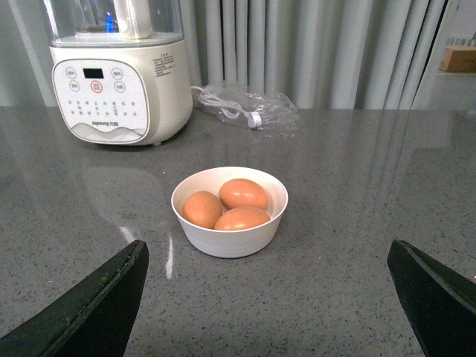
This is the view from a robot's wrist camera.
the white bowl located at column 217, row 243 L/R of the fingertips:
left
gap fingertips the smooth orange-brown egg located at column 236, row 193:
0.226 meters
end effector approach offset of the white bowl:
0.131 meters
